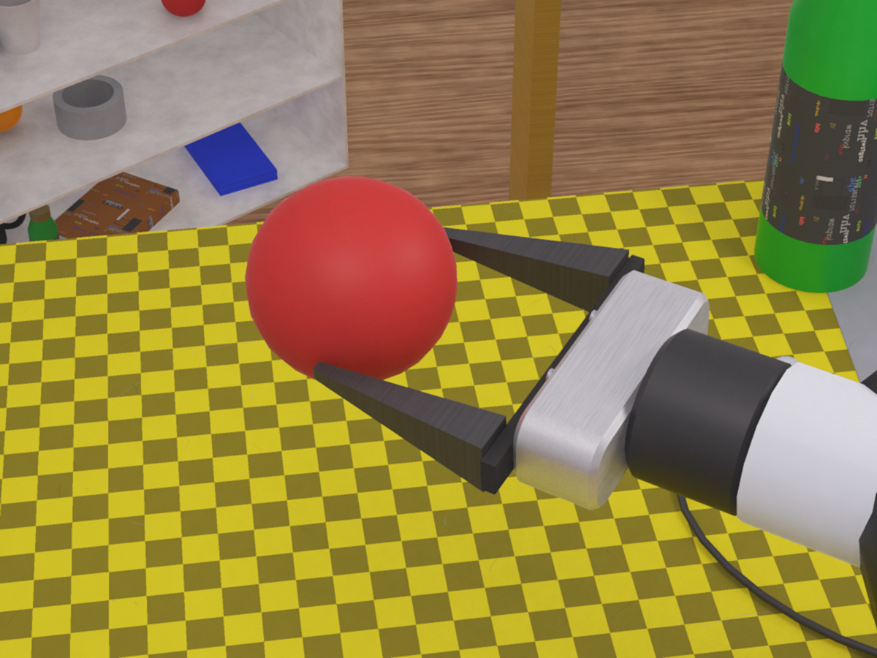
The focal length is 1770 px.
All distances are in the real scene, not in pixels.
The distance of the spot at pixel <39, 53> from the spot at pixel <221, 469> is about 155 centimetres.
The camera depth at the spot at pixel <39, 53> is 246 centimetres.
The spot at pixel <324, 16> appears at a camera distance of 270 centimetres.
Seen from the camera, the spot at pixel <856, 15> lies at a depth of 104 centimetres.
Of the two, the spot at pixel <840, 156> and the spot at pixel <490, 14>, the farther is the spot at pixel <490, 14>.
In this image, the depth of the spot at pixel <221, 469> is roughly 104 centimetres.
